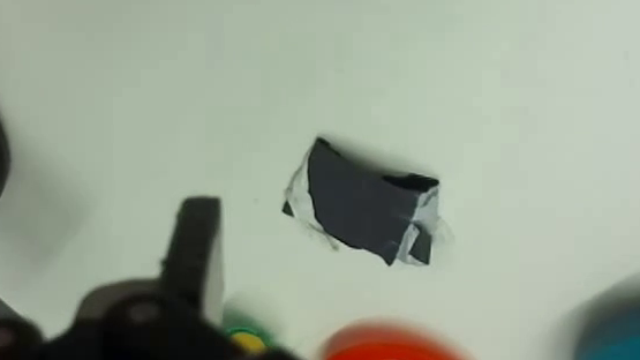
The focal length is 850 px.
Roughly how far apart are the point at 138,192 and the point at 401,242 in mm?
150

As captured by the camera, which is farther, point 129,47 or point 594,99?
point 129,47

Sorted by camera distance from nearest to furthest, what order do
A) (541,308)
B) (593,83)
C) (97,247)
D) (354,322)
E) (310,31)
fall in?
(593,83) < (310,31) < (541,308) < (354,322) < (97,247)

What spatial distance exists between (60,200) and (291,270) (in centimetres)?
14.3

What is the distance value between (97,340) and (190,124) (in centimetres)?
31.2

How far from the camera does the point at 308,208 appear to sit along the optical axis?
418 millimetres

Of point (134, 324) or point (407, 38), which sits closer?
point (134, 324)

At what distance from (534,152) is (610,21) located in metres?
0.066

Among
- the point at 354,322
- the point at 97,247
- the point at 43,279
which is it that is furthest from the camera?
the point at 43,279

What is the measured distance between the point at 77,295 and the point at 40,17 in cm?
18.9

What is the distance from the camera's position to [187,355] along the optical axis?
0.107m

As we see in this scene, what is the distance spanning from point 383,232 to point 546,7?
132 millimetres

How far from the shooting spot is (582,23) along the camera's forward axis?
1.068 ft

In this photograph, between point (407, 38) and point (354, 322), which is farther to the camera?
point (354, 322)

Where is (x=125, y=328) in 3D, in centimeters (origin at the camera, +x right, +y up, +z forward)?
(-2.6, -2.0, 11.3)

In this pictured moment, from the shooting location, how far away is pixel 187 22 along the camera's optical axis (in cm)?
38.7

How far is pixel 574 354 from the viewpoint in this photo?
0.412 m

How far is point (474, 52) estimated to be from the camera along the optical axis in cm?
34.6

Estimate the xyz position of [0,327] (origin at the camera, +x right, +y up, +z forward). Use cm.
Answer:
(-4.2, -1.9, 11.0)

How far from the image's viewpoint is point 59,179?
47.5cm

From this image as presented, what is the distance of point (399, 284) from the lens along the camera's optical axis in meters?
0.428

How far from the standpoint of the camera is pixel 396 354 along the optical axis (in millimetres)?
446

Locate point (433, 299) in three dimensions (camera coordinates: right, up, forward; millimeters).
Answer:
(55, -58, 425)
